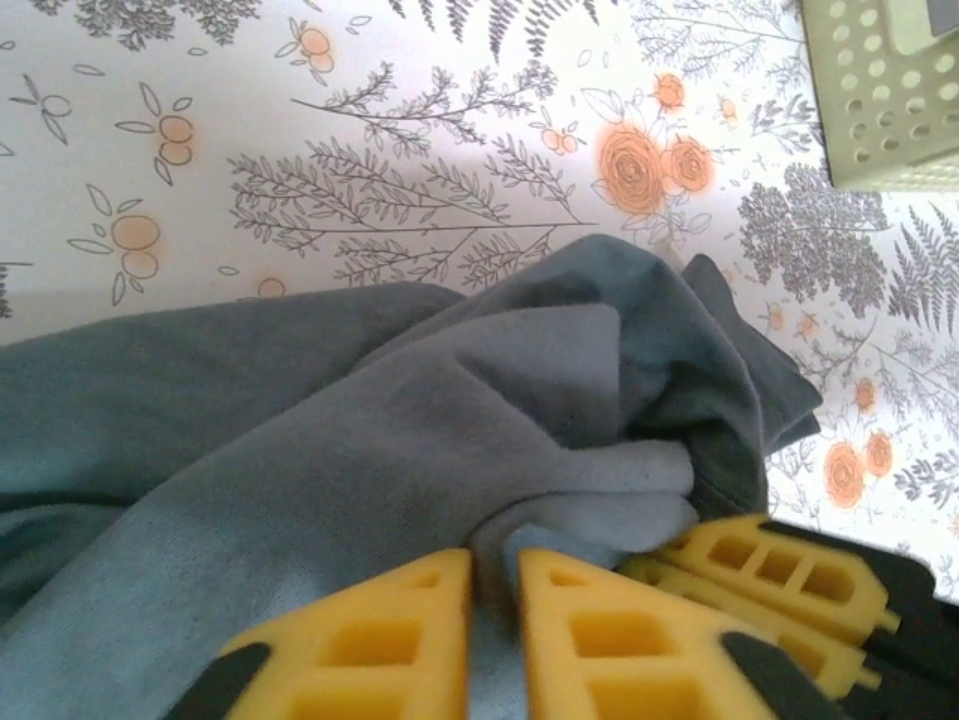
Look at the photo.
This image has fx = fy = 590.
Euclidean distance to the pale green perforated plastic basket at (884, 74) from fingertips (centimetres): 37.5
claw tip to the cloth at (291, 446) distance (centimetres): 5.6
